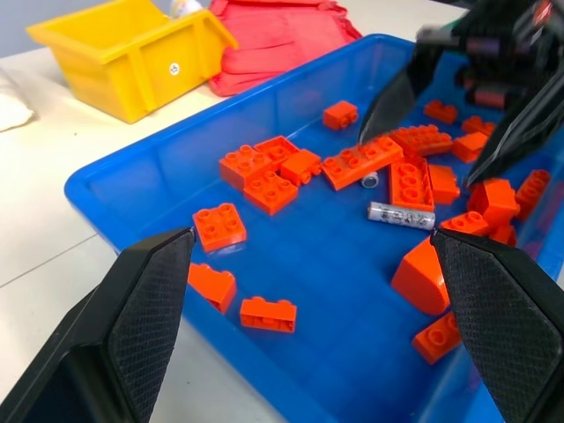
Which is nearer the left edge of the frame, the rounded orange plastic block at x=220, y=228 or the long orange block at x=355, y=162?
the rounded orange plastic block

To protect a centred gripper from the small silvery cylindrical battery at x=381, y=211, on which side should a bumper pad go, right or left?
right

In standard pixel coordinates, does the long orange block at x=355, y=162 have a smaller x-coordinate than the rounded orange plastic block at x=220, y=228?
no

Is the strip of image to the left of the small silvery cylindrical battery at x=381, y=211 narrower than the strip to its right?
no

